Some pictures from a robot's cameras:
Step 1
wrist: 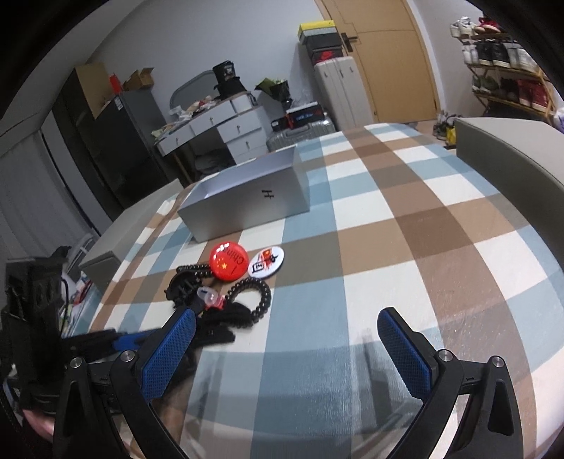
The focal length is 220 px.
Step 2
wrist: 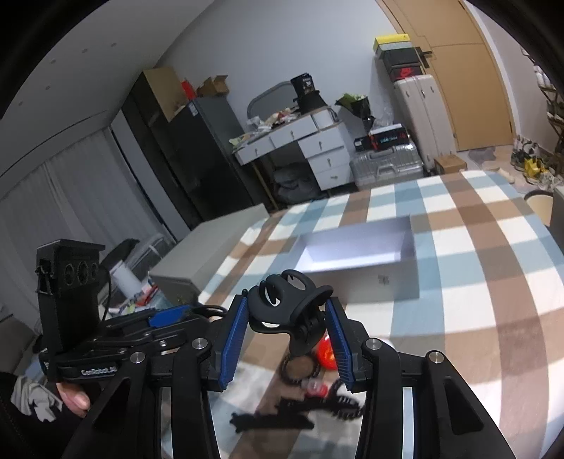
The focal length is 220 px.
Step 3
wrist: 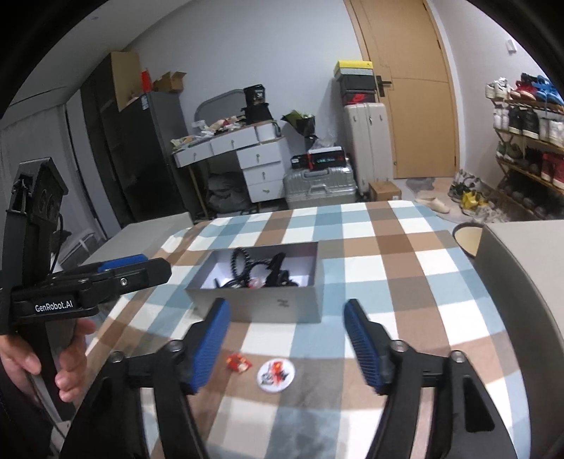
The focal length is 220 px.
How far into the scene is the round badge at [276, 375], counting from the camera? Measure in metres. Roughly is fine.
The round badge at [276, 375] sits about 0.20 meters away.
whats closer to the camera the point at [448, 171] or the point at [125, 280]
the point at [125, 280]
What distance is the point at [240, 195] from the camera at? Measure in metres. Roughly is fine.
Close to 1.88 meters.
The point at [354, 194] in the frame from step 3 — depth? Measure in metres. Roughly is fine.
1.36 meters or so.
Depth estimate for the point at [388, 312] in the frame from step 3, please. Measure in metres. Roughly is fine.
0.25 meters, roughly.
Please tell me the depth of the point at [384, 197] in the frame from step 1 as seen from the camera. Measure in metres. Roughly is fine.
Depth: 0.24 meters.
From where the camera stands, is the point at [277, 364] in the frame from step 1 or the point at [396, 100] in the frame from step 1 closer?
Pretty sure it's the point at [277, 364] in the frame from step 1.
